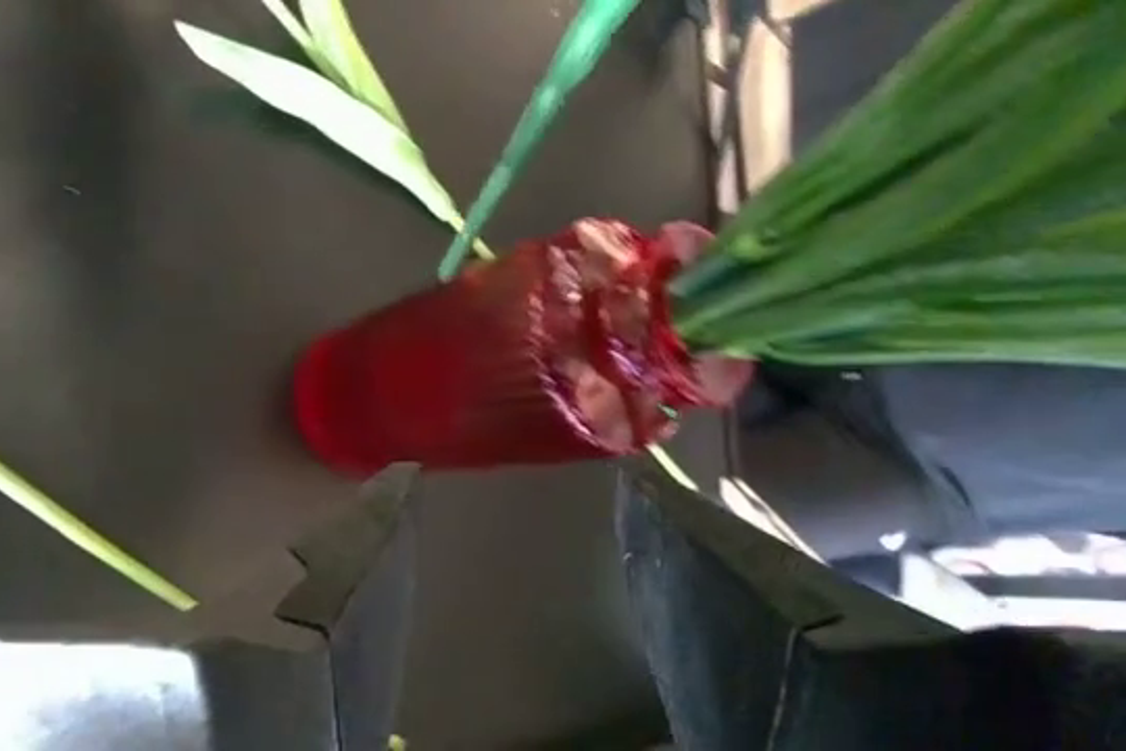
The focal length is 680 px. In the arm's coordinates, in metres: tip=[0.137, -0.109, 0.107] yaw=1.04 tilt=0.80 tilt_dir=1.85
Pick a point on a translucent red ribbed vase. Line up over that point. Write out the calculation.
Translucent red ribbed vase: at (461, 376)
Where the gripper would land: (267, 508)
Gap right in the picture ≈ 0.014 m
Gap up in the picture ≈ 0.029 m
Picture right, in the arm's axes = (cos(yaw), sin(yaw)) = (cos(1.04), sin(1.04)) = (0.506, 0.862)
Picture up, in the arm's axes = (-sin(yaw), cos(yaw)) = (-0.862, 0.506)
Move = gap right × picture right + gap up × picture up = 0.014 × (0.506, 0.862) + 0.029 × (-0.862, 0.506) = (-0.018, 0.027) m
New position = tip + move = (0.137, -0.109) + (-0.018, 0.027) = (0.119, -0.082) m
Length of the move = √((-0.018)² + 0.027²) = 0.032 m
Lined up before moving (within 0.02 m)? 0.032 ≥ 0.02, so no
